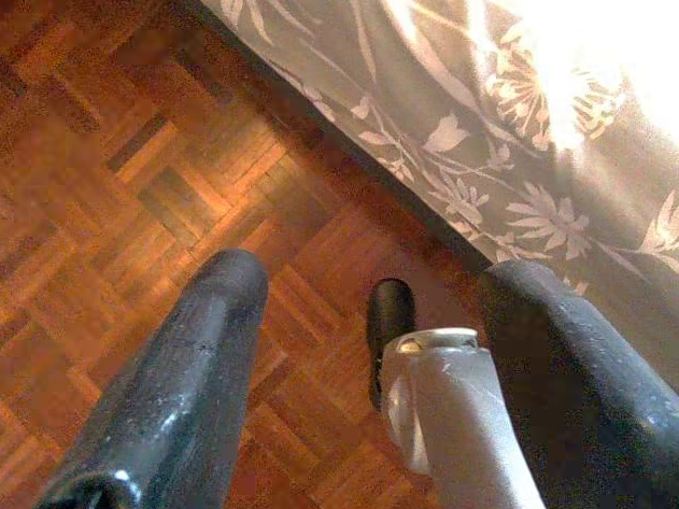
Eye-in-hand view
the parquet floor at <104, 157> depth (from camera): 71.4 centimeters
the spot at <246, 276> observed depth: 8.9 centimeters
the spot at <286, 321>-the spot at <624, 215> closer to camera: the spot at <624, 215>
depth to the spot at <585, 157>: 26.4 centimeters
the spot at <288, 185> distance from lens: 69.3 centimeters
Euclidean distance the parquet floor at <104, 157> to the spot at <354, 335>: 50.4 centimeters
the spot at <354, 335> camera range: 67.6 centimeters
